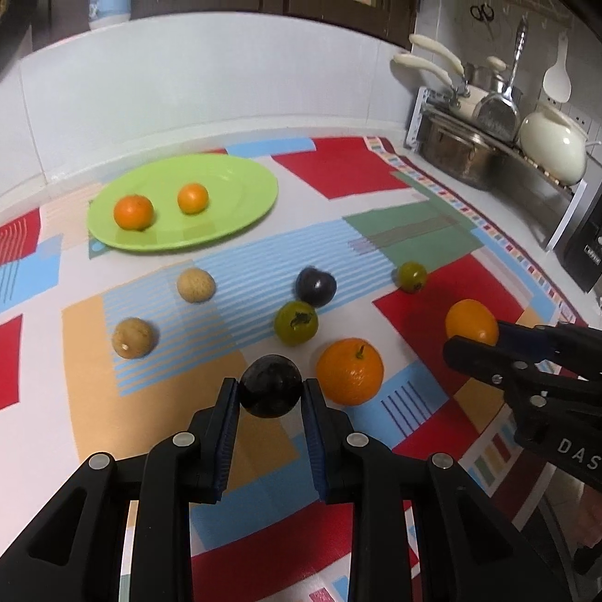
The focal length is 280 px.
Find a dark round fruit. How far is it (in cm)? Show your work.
Position in the image: (272, 387)
Edges: (249, 412), (292, 361)
Apparent size = sqrt((292 - 249)^2 + (412 - 361)^2) = 67 px
Physical size ≈ 2.8 cm
Depth = focal length * physical size / apparent size = 280 * 2.8 / 67 = 11.7 cm
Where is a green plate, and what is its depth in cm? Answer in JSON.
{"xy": [243, 189], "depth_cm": 30.6}
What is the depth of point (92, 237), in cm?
25.9
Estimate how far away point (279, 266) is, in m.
0.24
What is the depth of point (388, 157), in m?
0.44
